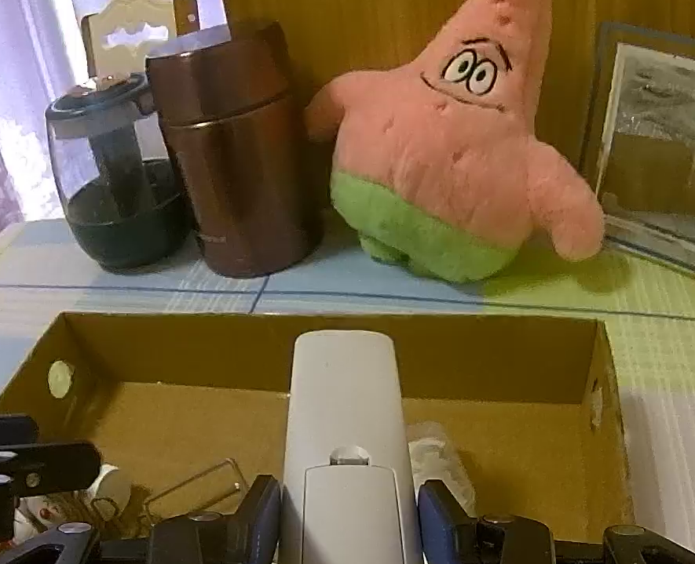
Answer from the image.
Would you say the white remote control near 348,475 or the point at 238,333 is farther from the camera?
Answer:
The point at 238,333.
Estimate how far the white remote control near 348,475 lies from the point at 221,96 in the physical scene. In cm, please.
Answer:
33.6cm.
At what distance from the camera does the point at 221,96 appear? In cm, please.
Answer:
40.3cm.
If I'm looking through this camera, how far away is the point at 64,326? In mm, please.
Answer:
361mm.
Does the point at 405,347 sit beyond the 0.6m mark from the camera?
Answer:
No.
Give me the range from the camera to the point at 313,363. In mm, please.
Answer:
180mm.
